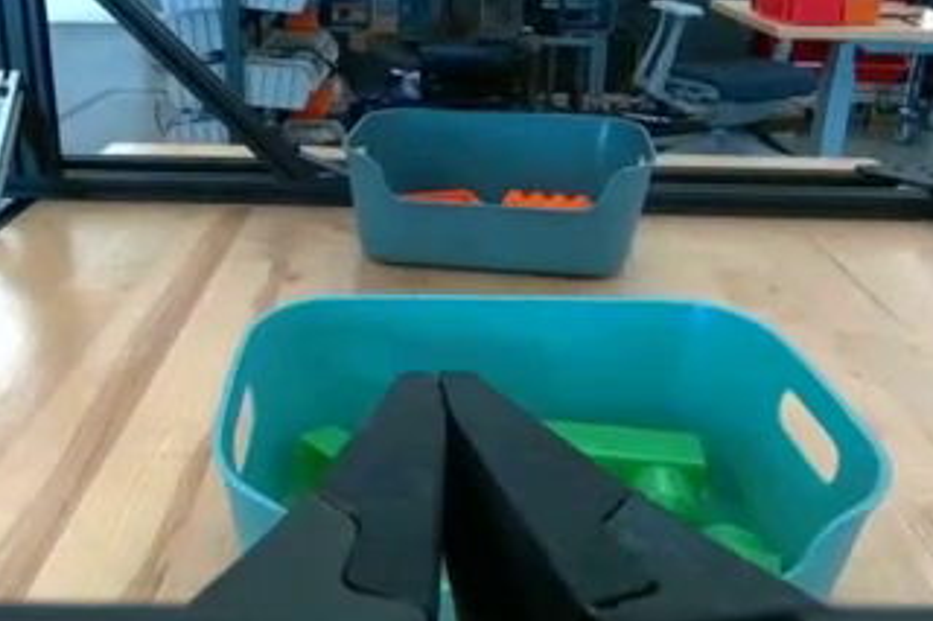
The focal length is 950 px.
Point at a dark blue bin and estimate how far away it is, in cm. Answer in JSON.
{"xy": [491, 153], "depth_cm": 70.1}
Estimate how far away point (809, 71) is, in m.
3.609
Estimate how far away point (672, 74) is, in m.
3.845
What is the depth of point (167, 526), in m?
0.377
